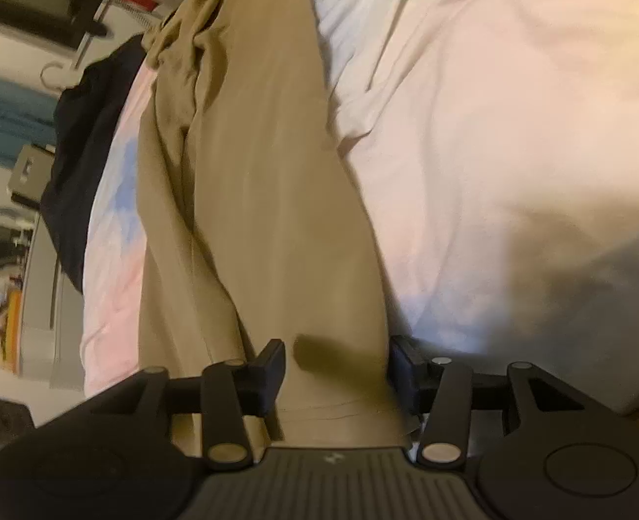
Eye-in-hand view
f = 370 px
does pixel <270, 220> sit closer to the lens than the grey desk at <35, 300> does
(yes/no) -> Yes
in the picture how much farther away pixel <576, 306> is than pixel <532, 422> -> Approximately 3.4 centimeters
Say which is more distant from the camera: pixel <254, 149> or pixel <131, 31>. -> Pixel <131, 31>
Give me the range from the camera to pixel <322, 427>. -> Approximately 13.3 centimeters
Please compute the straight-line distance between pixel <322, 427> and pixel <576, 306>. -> Approximately 10.3 centimeters
